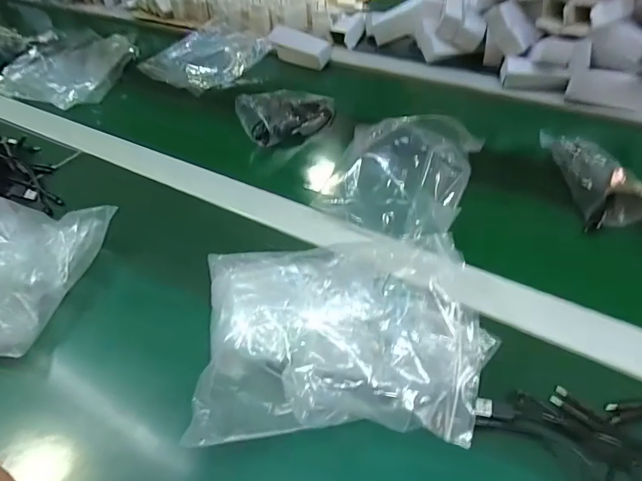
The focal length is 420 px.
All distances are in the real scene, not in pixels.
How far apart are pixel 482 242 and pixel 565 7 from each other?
42.6 cm

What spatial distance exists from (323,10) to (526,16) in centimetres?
40.0

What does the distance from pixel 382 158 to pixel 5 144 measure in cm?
55.4

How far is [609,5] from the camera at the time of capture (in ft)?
2.205

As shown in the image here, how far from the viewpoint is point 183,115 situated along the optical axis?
3.391 ft

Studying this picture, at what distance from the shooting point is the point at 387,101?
0.830m

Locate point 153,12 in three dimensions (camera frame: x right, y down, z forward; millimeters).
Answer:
(-427, -582, 1085)

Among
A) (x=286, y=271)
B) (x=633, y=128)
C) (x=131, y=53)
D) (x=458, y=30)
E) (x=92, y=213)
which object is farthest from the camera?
(x=131, y=53)

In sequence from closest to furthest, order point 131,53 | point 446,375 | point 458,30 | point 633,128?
1. point 446,375
2. point 633,128
3. point 458,30
4. point 131,53

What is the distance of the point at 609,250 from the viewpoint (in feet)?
1.701

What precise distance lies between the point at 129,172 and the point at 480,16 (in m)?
0.680

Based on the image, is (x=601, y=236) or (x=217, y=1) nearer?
(x=601, y=236)

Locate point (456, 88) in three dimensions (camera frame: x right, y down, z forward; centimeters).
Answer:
(25.4, -28.2, 77.1)

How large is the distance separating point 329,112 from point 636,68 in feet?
1.592

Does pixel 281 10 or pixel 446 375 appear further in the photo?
pixel 281 10

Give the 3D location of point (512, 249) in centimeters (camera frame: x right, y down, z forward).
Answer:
(26.6, 1.3, 57.3)

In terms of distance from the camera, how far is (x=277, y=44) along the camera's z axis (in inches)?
33.34

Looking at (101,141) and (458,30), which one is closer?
(101,141)

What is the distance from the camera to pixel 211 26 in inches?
38.13

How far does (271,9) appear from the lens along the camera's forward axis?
3.013ft

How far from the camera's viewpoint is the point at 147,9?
1.093 m

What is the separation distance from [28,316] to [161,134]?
0.692 meters

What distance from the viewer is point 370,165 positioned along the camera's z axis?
1.740 feet
